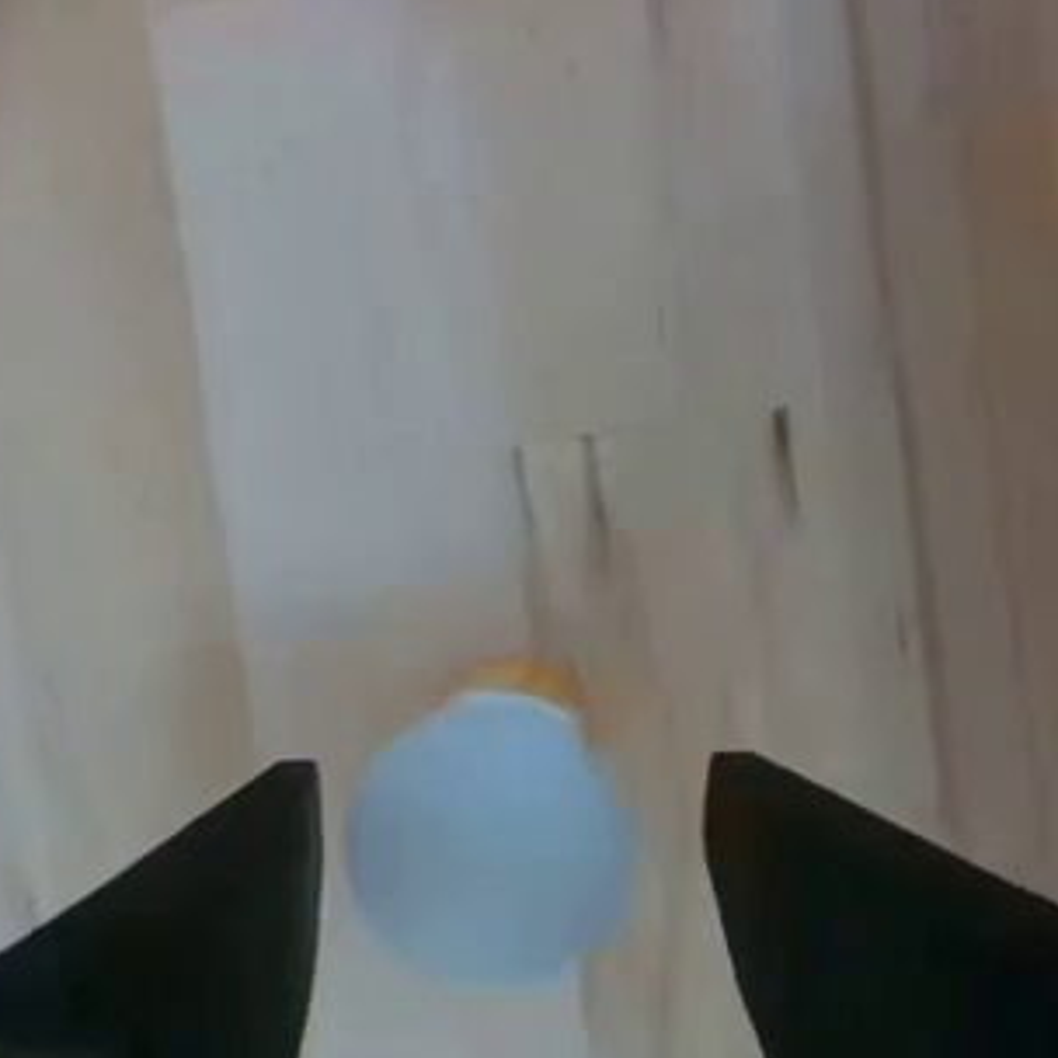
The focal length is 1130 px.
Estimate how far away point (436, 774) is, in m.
0.10
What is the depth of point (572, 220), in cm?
16.1
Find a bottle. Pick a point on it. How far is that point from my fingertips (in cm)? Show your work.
Where the fingertips would meet: at (508, 807), depth ≈ 11.0 cm
Bottle: at (488, 826), depth ≈ 10.6 cm
Forward = object depth - fingertip depth = 10.6 - 11.0 = -0.4 cm
Right of the fingertips ≈ -0.2 cm
Down from the fingertips ≈ 0.1 cm
Total distance = sqrt(forward^2 + right^2 + down^2) = sqrt((-0.4)^2 + (-0.2)^2 + 0.1^2) = 0.5 cm
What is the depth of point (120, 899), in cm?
7.5
